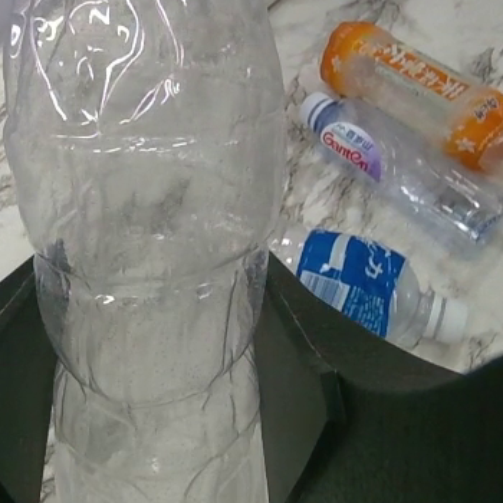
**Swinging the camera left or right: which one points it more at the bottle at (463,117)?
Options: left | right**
right

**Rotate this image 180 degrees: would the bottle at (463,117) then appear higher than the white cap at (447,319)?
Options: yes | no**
no

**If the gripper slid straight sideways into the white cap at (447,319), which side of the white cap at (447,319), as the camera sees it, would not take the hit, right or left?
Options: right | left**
right

